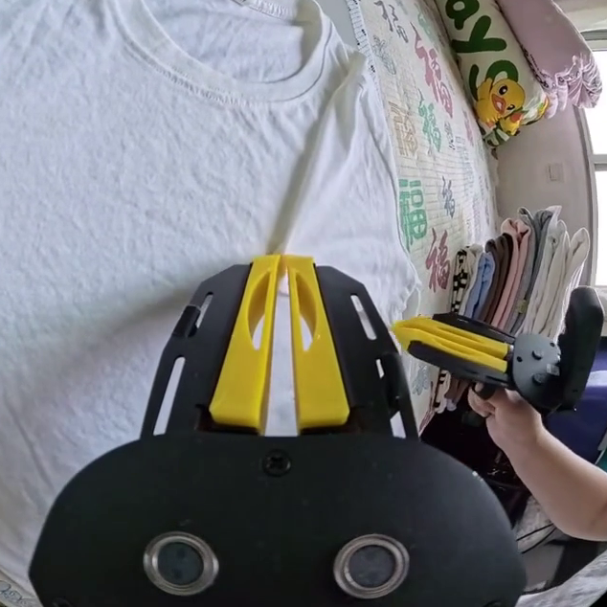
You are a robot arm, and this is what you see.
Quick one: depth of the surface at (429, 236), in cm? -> ~37.9 cm
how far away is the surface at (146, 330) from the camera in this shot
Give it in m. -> ~0.122 m
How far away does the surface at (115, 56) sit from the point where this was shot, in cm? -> ~7.5 cm
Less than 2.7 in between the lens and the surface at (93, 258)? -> Nope
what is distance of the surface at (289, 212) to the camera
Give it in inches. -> ~6.8 in
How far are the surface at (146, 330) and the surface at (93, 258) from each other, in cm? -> ~4.4 cm
